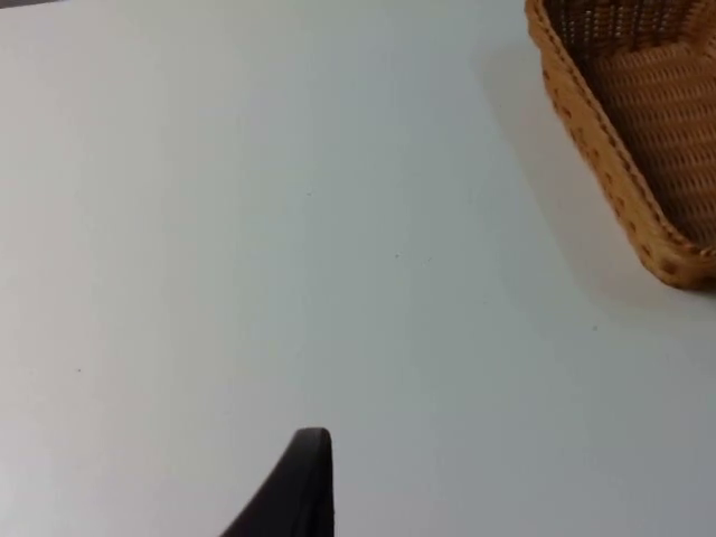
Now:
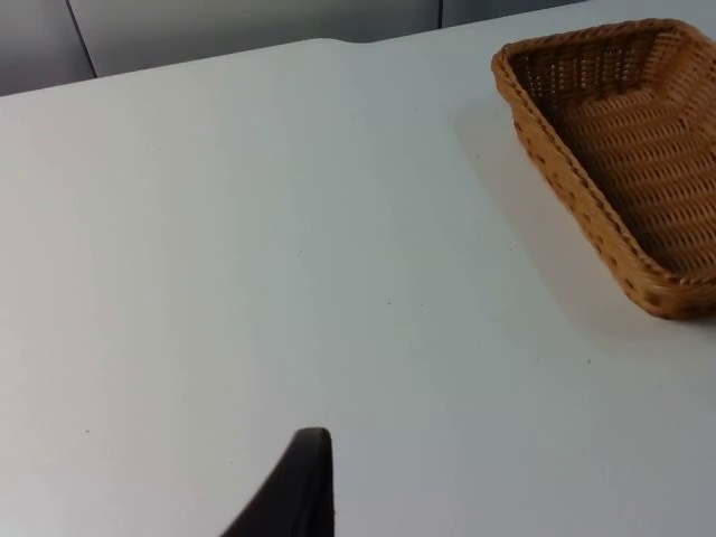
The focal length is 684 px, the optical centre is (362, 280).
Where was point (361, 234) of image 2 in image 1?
[375, 178]
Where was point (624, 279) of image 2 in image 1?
[641, 245]
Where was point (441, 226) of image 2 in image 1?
[457, 175]
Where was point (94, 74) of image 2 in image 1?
out of view
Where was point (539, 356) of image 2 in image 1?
[547, 317]
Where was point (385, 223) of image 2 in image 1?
[400, 168]
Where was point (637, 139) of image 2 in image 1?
[668, 96]
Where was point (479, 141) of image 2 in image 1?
[504, 87]
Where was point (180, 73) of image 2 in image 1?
out of view
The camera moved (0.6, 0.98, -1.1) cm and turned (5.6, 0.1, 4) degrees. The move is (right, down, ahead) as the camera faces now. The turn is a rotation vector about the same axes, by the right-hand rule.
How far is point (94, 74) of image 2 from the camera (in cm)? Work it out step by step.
Match in image 1: out of view, so can't triangulate
Depth by eye ≈ 78.4 cm
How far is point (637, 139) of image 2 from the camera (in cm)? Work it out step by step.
Match in image 1: (668, 96)
Lens distortion: small
Corrected for the turn = (668, 96) rotated by (-5.6, -0.1, -4) degrees = (649, 146)
Shift in x = 649 − 637 = 12 px
Pixels from centre = 649 − 362 = 287 px
Depth = (focal length × move right − pixels from centre × move ahead) ÷ shift = (684 × 0.6 − 287 × (-1.1)) ÷ 12 = (410.4 − (-315.7)) ÷ 12 = 726.1 ÷ 12 = 60.5 cm
